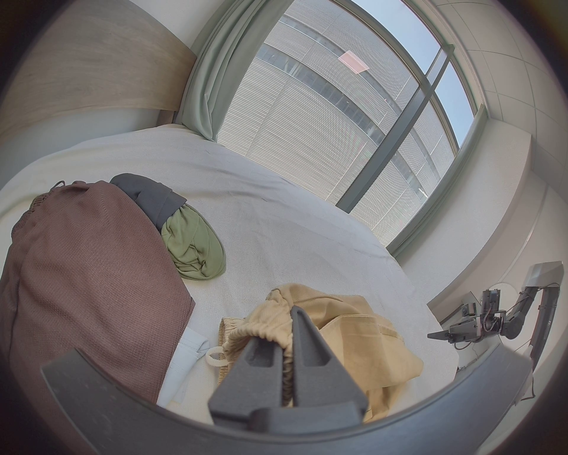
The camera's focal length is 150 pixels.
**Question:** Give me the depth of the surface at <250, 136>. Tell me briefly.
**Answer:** Roughly 102.6cm from the viewpoint.

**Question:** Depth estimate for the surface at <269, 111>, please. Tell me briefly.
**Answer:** Looks like 94.2cm.

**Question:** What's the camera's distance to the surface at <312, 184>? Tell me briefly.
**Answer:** Roughly 137.1cm.

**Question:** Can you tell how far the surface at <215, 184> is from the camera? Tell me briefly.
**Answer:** I'd say 44.7cm.

